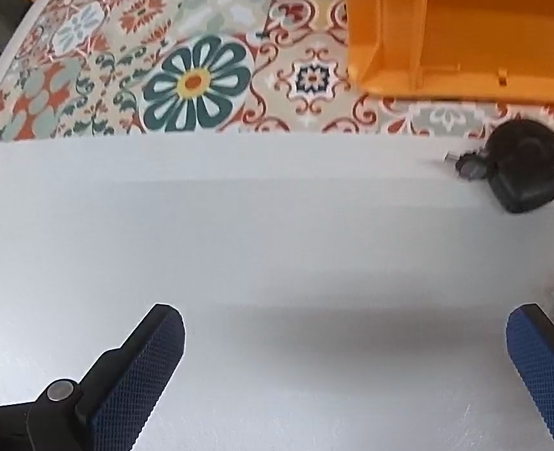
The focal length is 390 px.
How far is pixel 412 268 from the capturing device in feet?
0.670

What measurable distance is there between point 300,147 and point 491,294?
0.145 metres

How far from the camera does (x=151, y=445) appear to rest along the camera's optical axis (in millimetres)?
205

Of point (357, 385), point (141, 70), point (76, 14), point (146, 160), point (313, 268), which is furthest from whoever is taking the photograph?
point (76, 14)

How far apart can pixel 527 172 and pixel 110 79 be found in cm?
32.7

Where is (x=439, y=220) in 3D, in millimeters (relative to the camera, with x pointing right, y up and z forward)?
(91, 2, 209)

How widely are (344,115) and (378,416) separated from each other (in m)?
0.182

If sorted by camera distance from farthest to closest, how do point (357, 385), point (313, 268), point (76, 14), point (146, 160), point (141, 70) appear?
point (76, 14)
point (141, 70)
point (146, 160)
point (313, 268)
point (357, 385)

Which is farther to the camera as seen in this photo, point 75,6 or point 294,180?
point 75,6

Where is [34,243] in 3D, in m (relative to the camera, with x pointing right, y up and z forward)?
(-0.195, -0.018, 0.271)

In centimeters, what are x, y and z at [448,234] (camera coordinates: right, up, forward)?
(9.5, -0.6, 20.5)

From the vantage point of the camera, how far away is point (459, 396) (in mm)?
177

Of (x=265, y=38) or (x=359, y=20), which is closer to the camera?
(x=359, y=20)

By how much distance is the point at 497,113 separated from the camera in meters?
0.220

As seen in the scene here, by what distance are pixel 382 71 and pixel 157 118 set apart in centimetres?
16.5

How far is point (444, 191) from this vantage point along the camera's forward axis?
213mm

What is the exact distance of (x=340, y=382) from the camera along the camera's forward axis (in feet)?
0.639

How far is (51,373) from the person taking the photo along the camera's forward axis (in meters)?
0.235

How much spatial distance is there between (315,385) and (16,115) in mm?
375

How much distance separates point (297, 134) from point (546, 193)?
6.13 inches

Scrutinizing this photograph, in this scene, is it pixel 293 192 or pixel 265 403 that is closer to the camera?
pixel 265 403

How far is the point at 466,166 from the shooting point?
7.59 inches

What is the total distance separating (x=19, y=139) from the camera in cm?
31.7
